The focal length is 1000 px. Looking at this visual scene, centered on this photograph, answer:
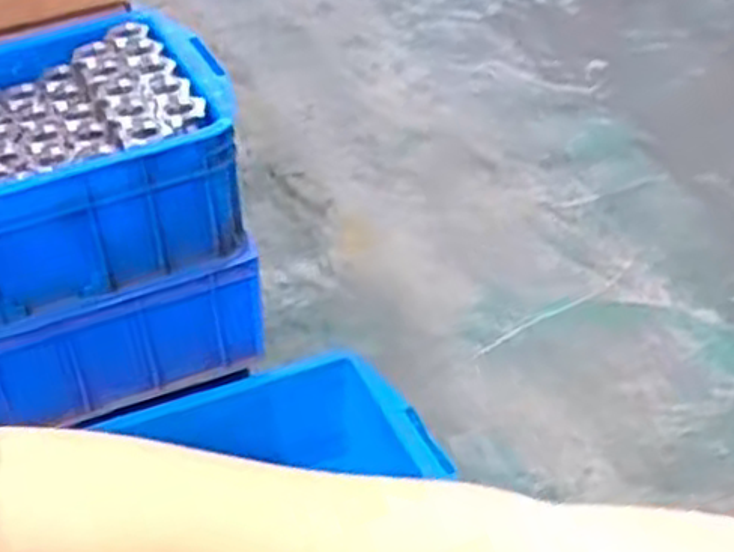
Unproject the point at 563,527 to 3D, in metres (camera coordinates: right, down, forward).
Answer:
(0.059, 0.076, 0.314)

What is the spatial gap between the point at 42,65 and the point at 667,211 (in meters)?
0.935

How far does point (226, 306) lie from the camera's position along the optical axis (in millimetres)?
1012

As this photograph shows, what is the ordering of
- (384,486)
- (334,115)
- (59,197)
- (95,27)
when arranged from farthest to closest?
(334,115)
(95,27)
(59,197)
(384,486)

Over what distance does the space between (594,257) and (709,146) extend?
359mm

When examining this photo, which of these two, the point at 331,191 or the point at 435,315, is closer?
the point at 435,315

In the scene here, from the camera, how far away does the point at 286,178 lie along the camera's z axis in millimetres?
1666

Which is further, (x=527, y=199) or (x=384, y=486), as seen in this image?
(x=527, y=199)

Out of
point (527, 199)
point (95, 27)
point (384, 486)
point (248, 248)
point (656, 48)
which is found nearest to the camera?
point (384, 486)

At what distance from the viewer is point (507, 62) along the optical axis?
195.3 cm

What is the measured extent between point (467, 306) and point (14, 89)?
26.24 inches

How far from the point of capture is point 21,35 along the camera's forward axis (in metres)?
1.096

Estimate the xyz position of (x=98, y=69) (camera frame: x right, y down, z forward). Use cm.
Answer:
(-28.0, -21.6, 102.8)

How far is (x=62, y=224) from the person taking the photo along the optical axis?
877 millimetres

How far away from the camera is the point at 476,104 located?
184.1cm

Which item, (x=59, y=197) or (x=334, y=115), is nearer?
(x=59, y=197)

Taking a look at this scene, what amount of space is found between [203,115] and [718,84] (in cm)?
122.5

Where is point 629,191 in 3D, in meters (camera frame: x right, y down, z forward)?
(0.393, -0.127, 1.605)

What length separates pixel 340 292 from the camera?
1.435 m

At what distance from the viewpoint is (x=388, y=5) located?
2.197 metres

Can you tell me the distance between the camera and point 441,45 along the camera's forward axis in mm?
2035

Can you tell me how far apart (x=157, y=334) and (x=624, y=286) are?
691mm

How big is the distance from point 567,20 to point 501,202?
657mm
